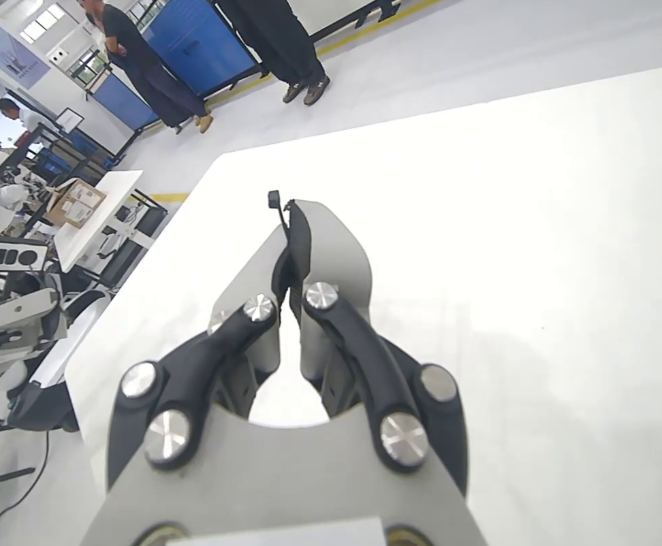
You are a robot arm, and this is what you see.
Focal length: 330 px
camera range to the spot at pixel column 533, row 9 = 1274 millimetres
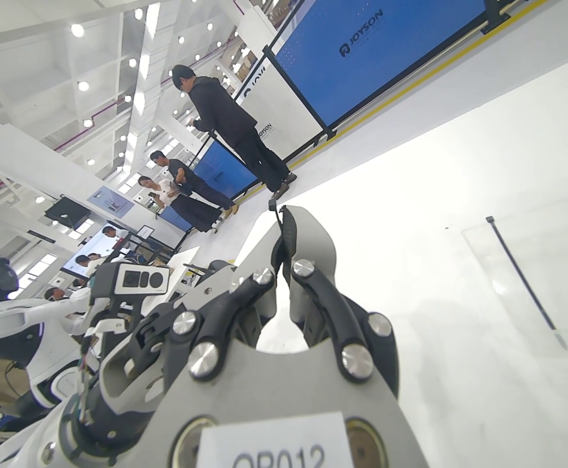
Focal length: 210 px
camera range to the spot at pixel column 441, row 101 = 1386 millimetres
